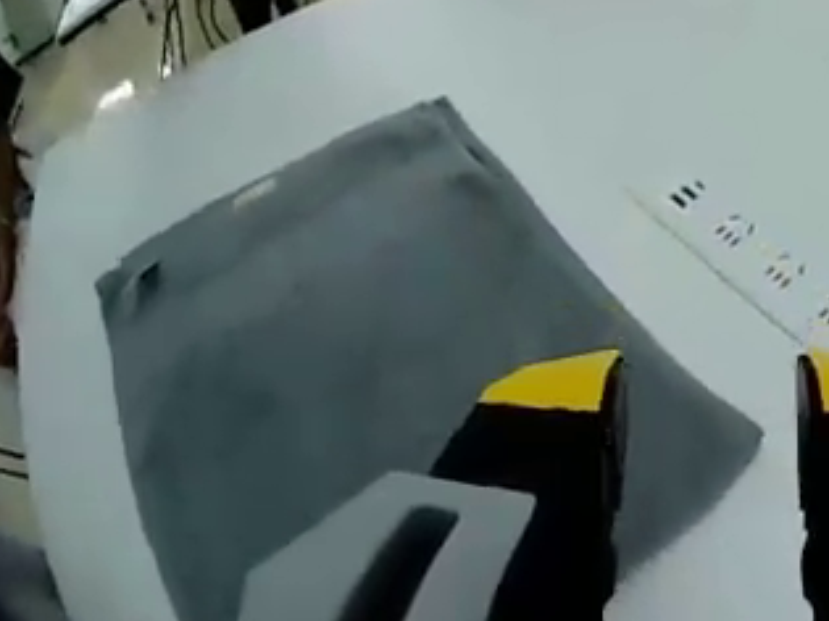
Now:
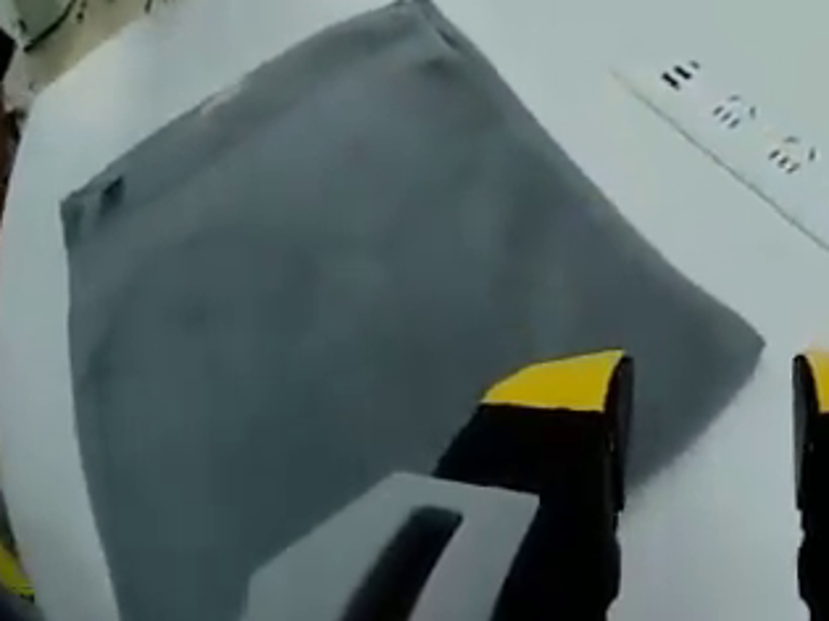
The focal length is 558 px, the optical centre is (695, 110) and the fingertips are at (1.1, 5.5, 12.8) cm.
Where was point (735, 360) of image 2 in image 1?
[737, 449]
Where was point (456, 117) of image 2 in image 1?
[485, 231]
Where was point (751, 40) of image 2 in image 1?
[747, 150]
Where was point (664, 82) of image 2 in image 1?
[673, 203]
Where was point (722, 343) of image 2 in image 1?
[725, 433]
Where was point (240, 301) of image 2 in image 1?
[293, 397]
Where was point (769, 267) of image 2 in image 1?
[764, 370]
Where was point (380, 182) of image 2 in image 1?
[421, 293]
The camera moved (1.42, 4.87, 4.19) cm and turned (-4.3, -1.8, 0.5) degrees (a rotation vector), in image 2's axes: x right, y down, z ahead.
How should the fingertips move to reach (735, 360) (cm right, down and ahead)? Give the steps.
In image 1: (737, 449)
Lens distortion: too large to triangulate
Depth ≈ 20.7 cm
Right of the camera ≈ 1.6 cm
Down from the camera ≈ 10.0 cm
From the fingertips = (right, down, depth) - fingertips = (1.6, 10.0, 20.7) - (1.1, 5.5, 12.8) = (0.5, 4.5, 7.9) cm
Between the fingers? no
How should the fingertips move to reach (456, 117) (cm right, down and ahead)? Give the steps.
In image 1: (485, 231)
Lens distortion: too large to triangulate
Depth ≈ 29.8 cm
Right of the camera ≈ -13.6 cm
Down from the camera ≈ 0.4 cm
From the fingertips = (right, down, depth) - fingertips = (-13.6, 0.4, 29.8) - (1.1, 5.5, 12.8) = (-14.7, -5.1, 17.0) cm
Between the fingers? no
